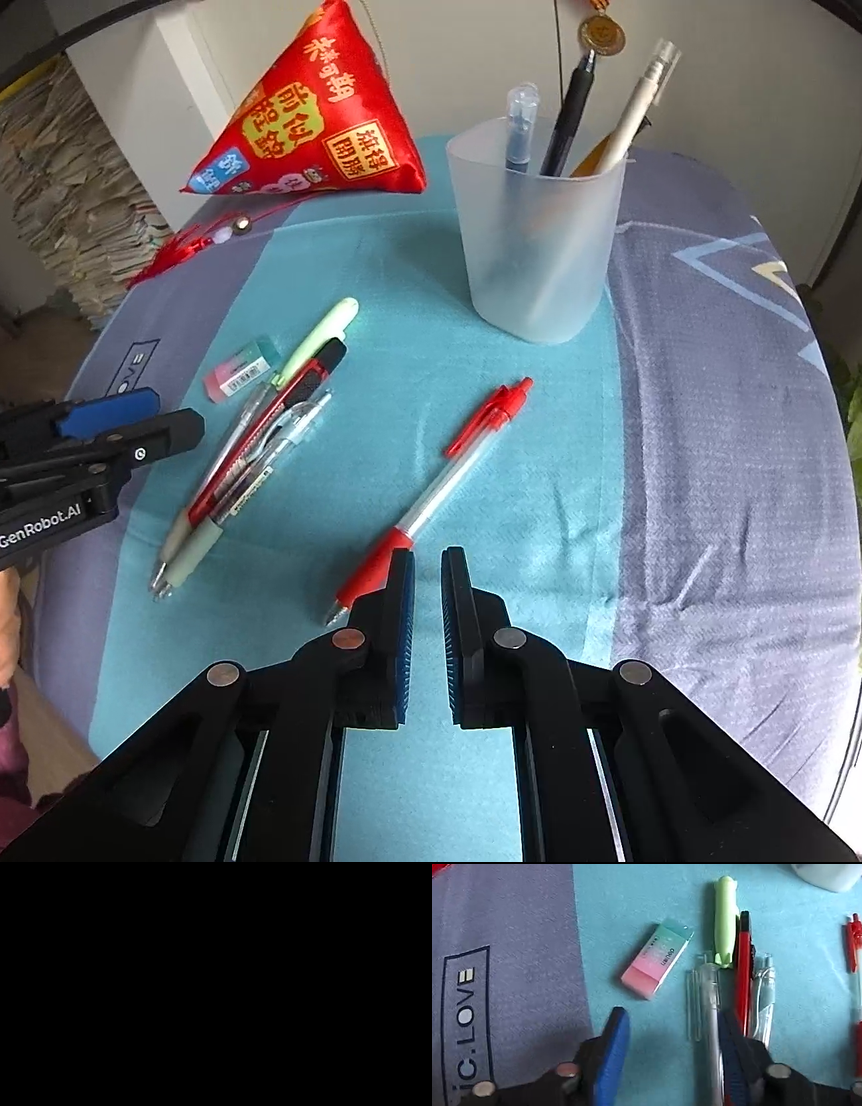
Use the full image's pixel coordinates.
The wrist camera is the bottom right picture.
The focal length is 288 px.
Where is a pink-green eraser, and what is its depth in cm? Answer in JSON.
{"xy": [657, 960], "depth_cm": 15.8}
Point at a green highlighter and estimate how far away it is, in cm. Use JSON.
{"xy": [724, 928], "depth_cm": 17.3}
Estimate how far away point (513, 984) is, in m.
0.15
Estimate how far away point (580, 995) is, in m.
0.15
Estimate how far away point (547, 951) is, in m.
0.16
